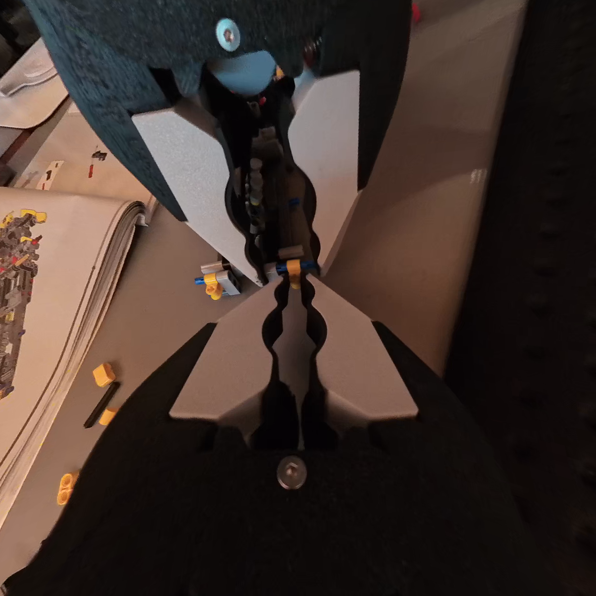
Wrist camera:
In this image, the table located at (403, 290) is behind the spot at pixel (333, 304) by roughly five centimetres.
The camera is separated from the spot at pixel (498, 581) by four centimetres.
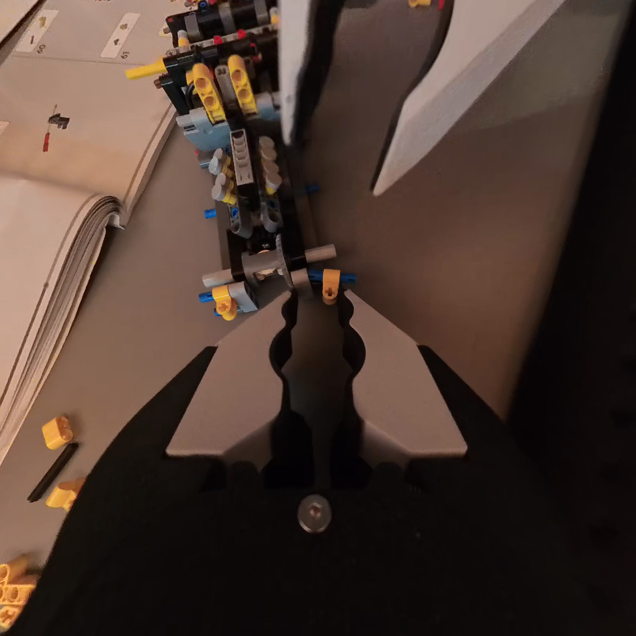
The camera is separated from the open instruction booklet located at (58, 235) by seventeen centimetres.
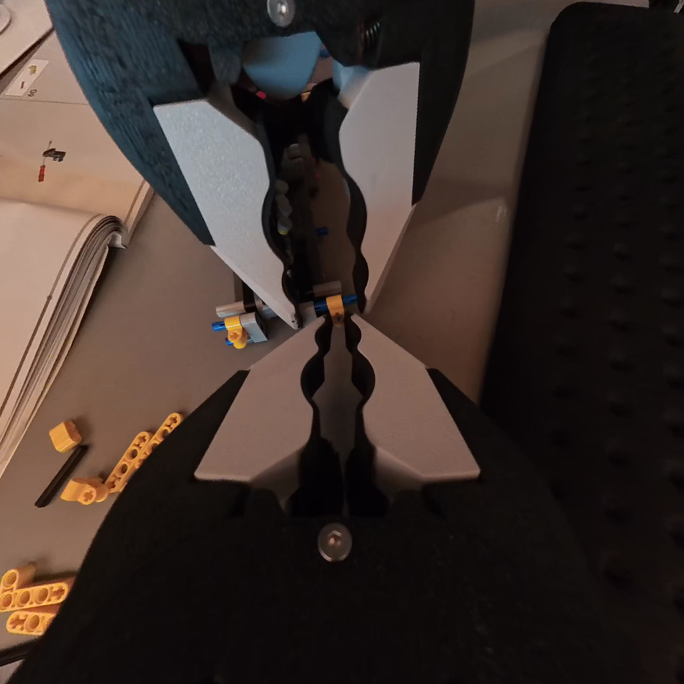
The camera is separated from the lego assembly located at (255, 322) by fifteen centimetres.
